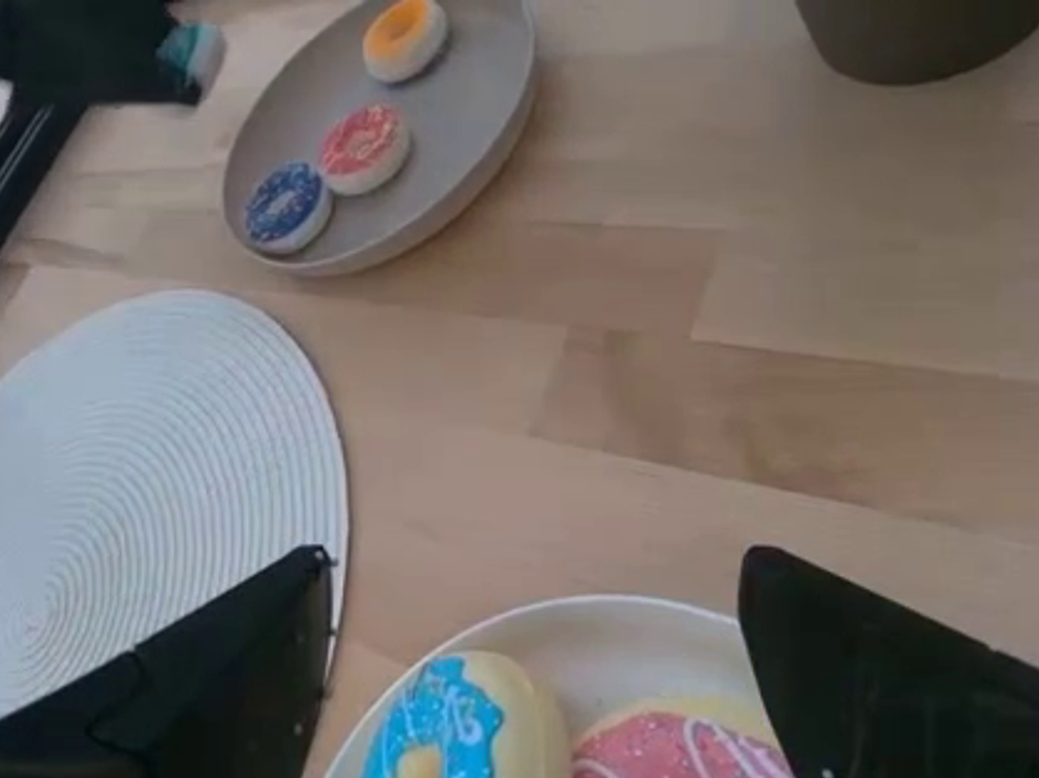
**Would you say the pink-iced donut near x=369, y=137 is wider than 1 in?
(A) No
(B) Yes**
B

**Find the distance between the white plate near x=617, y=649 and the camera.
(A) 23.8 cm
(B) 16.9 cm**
A

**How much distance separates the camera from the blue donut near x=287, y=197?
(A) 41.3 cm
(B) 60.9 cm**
A

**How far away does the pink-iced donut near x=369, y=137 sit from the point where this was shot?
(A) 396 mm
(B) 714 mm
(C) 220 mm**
A

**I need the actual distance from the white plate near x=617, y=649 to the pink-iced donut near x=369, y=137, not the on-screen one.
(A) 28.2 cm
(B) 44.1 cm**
A

